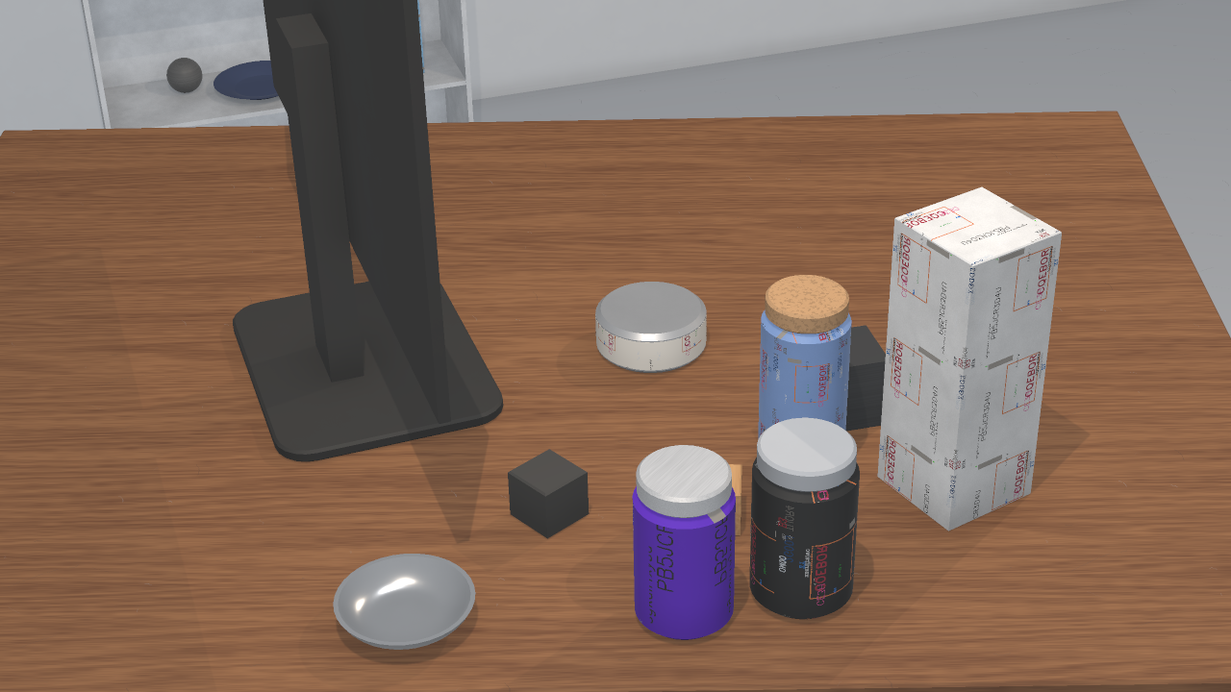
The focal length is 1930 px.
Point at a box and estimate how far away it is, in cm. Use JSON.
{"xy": [966, 355], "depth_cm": 121.7}
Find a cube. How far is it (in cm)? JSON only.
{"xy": [548, 493], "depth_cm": 127.6}
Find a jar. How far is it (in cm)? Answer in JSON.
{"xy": [804, 518], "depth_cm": 117.0}
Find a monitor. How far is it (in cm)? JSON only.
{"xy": [389, 232], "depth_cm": 123.0}
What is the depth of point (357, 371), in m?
1.445
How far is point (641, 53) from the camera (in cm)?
374.7
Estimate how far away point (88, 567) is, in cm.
127.9
